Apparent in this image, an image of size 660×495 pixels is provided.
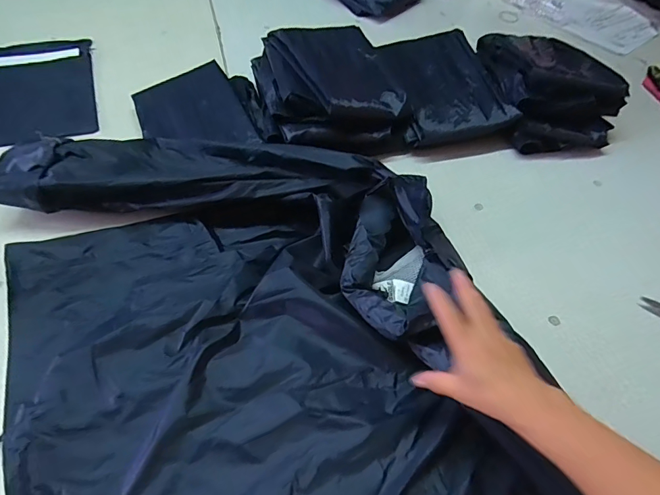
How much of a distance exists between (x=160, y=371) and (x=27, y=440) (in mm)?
140

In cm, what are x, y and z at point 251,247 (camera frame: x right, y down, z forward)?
(-11.2, 0.0, 58.7)

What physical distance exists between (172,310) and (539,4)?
1.21 m

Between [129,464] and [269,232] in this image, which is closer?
[129,464]

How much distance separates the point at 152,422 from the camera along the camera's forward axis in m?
0.45

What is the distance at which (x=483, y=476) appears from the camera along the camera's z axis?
0.43 m

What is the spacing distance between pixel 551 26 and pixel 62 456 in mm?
1351

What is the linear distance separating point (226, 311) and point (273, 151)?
27.2 cm

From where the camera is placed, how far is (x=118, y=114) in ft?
2.53

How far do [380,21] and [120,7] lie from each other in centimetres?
64.5

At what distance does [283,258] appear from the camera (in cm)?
56.1

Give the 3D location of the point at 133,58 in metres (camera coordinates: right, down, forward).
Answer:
(-0.430, -0.412, 0.896)

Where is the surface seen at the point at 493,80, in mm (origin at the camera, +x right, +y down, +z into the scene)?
(315, -322, 791)

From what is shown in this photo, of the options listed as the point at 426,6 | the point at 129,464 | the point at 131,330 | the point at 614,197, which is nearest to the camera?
the point at 129,464

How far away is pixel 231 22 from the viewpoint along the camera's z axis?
1.02 meters

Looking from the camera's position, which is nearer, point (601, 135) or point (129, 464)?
point (129, 464)

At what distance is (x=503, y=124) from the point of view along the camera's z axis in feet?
2.43

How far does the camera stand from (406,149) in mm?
757

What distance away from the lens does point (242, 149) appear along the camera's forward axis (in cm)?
65.5

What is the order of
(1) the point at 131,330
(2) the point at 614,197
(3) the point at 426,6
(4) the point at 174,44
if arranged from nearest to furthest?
1. (1) the point at 131,330
2. (2) the point at 614,197
3. (4) the point at 174,44
4. (3) the point at 426,6

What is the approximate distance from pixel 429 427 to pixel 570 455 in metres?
0.16

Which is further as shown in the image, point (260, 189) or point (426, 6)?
point (426, 6)

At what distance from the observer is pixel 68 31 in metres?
0.92
